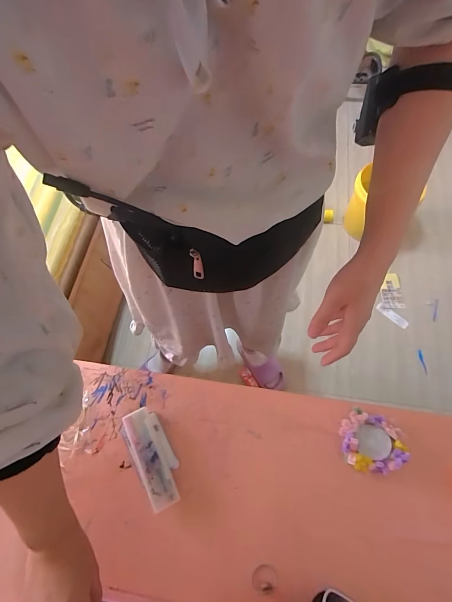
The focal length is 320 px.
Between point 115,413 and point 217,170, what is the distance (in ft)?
1.329

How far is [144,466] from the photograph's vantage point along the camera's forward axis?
455 millimetres

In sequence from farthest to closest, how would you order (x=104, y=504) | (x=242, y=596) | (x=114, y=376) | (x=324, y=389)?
(x=324, y=389), (x=114, y=376), (x=104, y=504), (x=242, y=596)

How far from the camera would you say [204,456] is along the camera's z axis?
487 millimetres

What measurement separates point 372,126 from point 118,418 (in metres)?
0.532

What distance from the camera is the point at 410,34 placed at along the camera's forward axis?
0.257 m

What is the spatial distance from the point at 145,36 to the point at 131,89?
3.2 centimetres

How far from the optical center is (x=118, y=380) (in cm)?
52.8

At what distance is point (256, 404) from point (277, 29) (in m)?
0.446

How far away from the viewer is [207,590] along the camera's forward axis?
1.336 feet

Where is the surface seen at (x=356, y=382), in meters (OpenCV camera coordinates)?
(0.497, 0.310, 1.207)

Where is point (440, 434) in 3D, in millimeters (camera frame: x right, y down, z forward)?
(332, 208, 490)

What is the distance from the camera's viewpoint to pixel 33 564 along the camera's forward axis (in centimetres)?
32.6

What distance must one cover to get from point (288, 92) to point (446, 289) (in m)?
1.447

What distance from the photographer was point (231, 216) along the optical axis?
316 millimetres

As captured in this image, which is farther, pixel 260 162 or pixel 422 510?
pixel 422 510

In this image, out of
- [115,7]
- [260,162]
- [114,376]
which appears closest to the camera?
[115,7]

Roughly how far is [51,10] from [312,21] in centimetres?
14.4

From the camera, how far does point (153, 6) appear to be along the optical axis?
16.3 cm

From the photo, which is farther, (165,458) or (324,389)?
(324,389)

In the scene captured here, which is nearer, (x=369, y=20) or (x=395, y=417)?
(x=369, y=20)

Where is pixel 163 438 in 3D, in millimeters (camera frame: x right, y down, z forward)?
(-94, 209, 480)

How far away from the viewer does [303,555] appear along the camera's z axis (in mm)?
423
